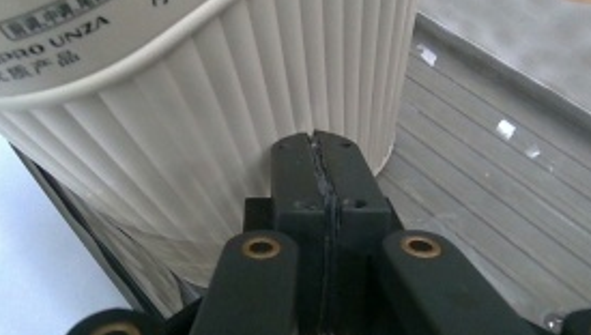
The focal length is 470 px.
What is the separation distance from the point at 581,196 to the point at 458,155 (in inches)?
1.63

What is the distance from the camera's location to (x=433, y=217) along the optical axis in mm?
166

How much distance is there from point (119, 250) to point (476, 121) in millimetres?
143

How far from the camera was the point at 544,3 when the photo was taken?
158mm

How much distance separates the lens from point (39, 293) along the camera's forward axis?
0.167 metres

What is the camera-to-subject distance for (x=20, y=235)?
177 mm

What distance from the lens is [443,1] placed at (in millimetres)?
191

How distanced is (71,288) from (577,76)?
0.196m

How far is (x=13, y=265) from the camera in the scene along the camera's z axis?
0.172m

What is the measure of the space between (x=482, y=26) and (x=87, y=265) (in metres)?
0.177

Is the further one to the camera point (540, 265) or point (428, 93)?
point (428, 93)

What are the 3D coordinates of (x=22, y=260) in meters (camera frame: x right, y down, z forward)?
(-0.103, 0.035, 0.173)

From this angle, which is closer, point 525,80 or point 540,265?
point 540,265

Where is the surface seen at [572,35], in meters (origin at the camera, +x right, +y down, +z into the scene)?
(0.093, -0.045, 0.159)

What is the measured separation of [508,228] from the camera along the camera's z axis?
162 mm

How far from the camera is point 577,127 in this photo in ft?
0.576

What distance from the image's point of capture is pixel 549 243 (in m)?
0.159

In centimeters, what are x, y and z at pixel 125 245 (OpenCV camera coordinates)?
(-6.3, 2.9, 17.3)

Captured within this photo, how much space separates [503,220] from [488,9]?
7.9 cm

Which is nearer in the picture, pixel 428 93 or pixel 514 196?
pixel 514 196

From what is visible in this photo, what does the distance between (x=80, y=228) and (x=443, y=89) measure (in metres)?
0.152
